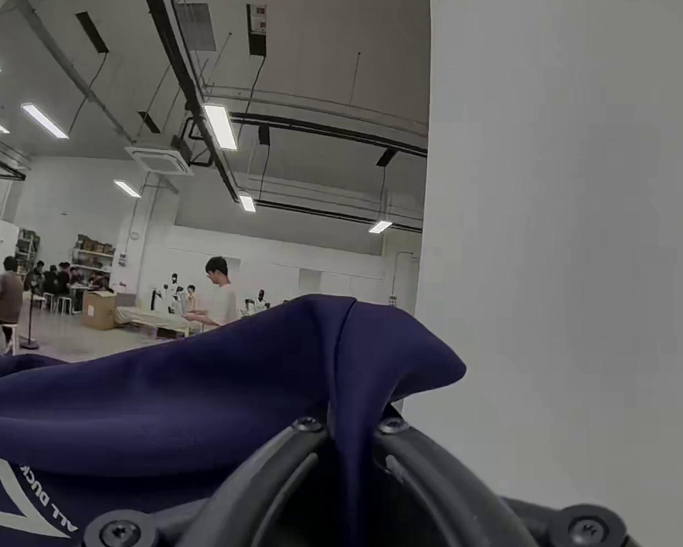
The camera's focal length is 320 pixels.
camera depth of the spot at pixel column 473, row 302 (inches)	28.8
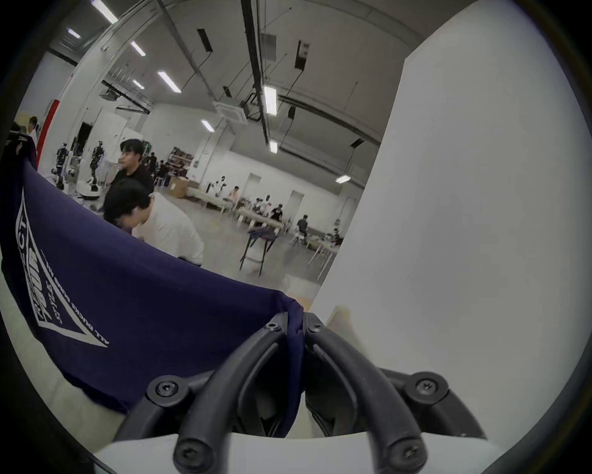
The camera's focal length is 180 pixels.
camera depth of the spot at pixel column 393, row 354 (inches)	15.4
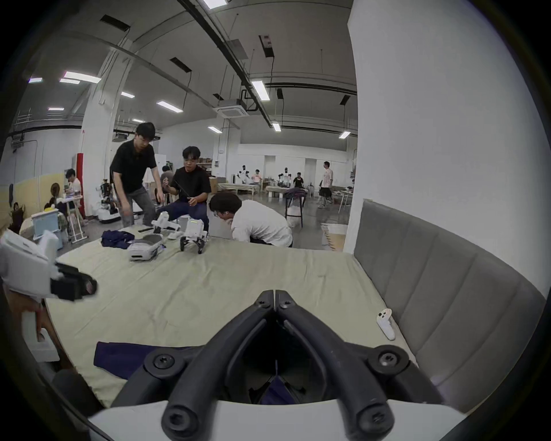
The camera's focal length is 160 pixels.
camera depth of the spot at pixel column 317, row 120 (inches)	297.7
